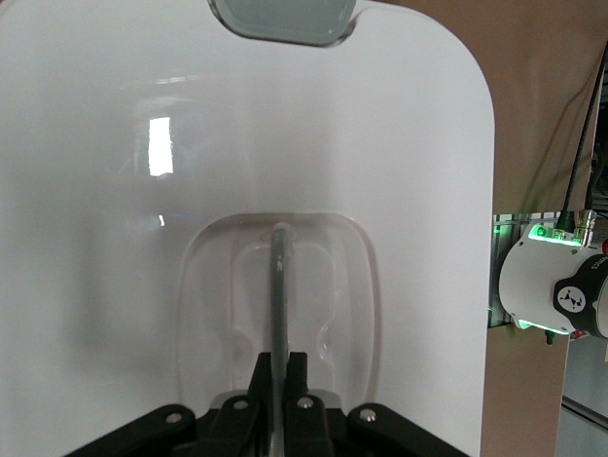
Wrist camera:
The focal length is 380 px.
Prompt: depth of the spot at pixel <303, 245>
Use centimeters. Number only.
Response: 20.5

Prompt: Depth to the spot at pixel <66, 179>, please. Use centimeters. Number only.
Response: 17.5

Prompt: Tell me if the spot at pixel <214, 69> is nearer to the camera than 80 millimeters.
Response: Nope.

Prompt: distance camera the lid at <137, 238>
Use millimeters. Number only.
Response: 185

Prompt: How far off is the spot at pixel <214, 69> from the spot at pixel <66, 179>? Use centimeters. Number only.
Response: 8.8

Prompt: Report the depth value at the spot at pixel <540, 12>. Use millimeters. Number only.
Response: 573

